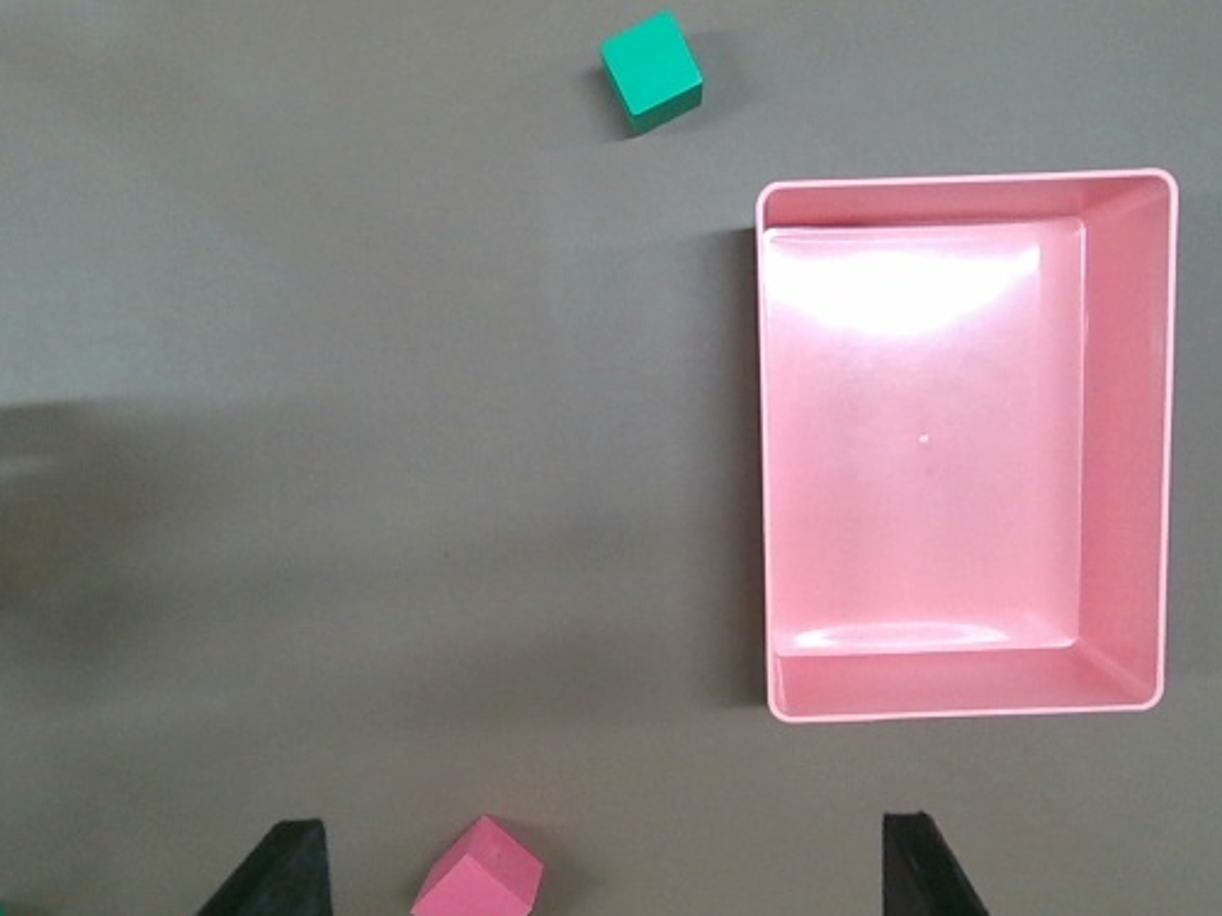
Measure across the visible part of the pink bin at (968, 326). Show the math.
True size ≈ 25.0 cm
Opposite edges: (763, 450), (1166, 441)
Size in pixels = √((1166 - 763)² + (450 - 441)²) = 403 px
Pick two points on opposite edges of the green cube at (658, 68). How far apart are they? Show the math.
True size ≈ 5.2 cm
Opposite edges: (614, 91), (690, 53)
Size in pixels = √((690 - 614)² + (91 - 53)²) = 85 px
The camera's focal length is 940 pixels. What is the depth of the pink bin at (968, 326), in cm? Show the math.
Distance = focal length · true size / size in pixels = 940 · 25.0 / 403 = 58.3 cm
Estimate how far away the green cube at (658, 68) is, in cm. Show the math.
Distance = focal length · true size / size in pixels = 940 · 5.2 / 85 = 57.5 cm
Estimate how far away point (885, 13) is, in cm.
61.4
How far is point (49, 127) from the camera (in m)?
0.63
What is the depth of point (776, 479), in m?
0.65
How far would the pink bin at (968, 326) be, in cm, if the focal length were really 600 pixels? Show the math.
Distance = focal length · true size / size in pixels = 600 · 25.0 / 403 = 37.2 cm
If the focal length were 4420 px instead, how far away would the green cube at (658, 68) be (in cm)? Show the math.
Distance = focal length · true size / size in pixels = 4420 · 5.2 / 85 = 270.4 cm
